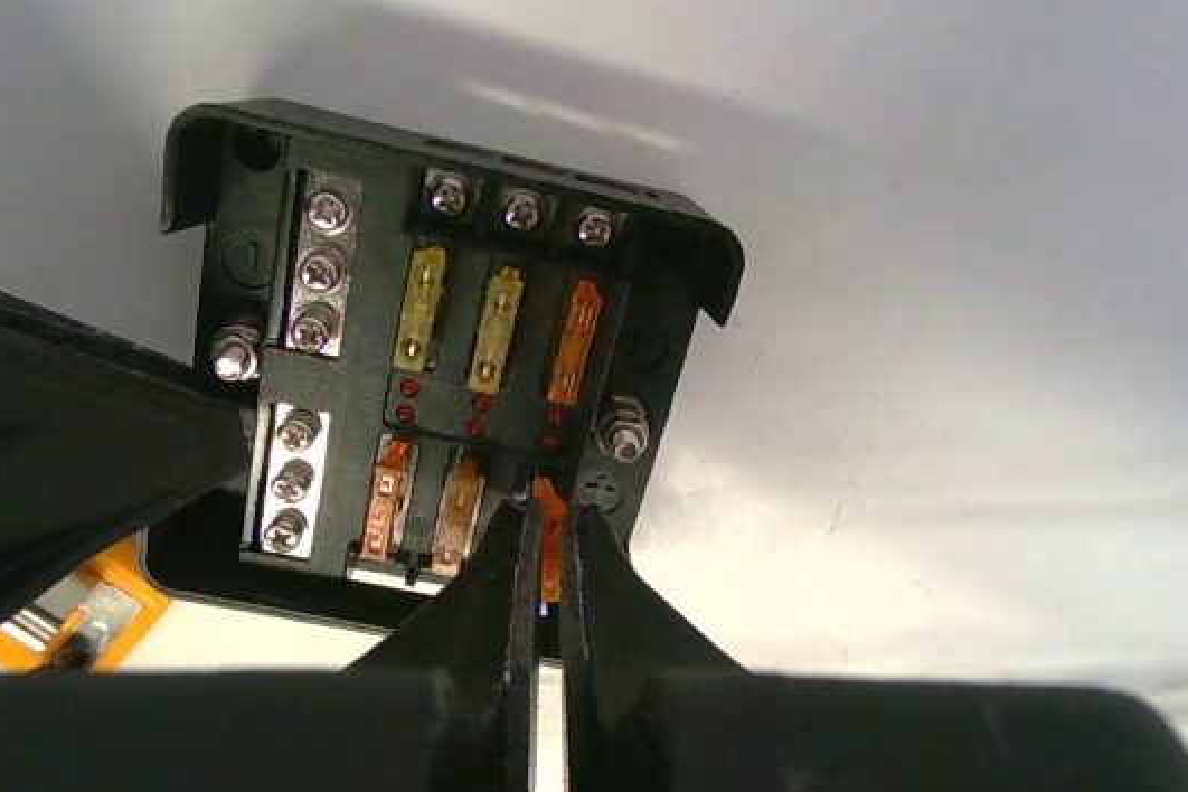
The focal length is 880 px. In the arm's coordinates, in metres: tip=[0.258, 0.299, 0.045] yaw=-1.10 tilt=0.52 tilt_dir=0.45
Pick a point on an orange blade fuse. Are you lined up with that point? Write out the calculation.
Orange blade fuse: pixel (553, 508)
Spot straight below the gripper: (536, 496)
Offset right in the image ~ 0.004 m
Offset up in the image ~ 0.006 m
Image right, in the arm's axes = (cos(yaw), sin(yaw)) = (cos(-1.10), sin(-1.10)) = (0.454, -0.891)
Image up, in the arm's axes = (-sin(yaw), cos(yaw)) = (0.891, 0.454)
Move = offset right * image right + offset up * image up = 0.004 * (0.454, -0.891) + 0.006 * (0.891, 0.454) = (0.007, -0.001) m
Target = tip + move = (0.258, 0.299) + (0.007, -0.001) = (0.265, 0.298) m
Distance to move = sqrt(0.007**2 + (-0.001)**2) = 0.007 m
Lined up (within 0.02 m)? 0.007 < 0.02, so yes
